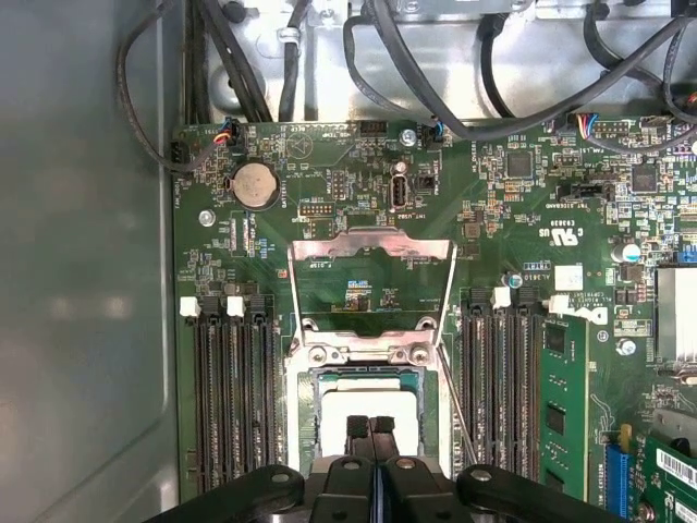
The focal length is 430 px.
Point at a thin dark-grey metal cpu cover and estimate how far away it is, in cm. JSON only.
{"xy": [370, 244], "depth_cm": 19.7}
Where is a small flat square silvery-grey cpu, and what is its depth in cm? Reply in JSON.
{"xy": [329, 420], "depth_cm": 19.4}
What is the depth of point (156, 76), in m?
0.192
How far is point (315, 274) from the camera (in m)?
0.202
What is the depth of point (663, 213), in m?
0.199
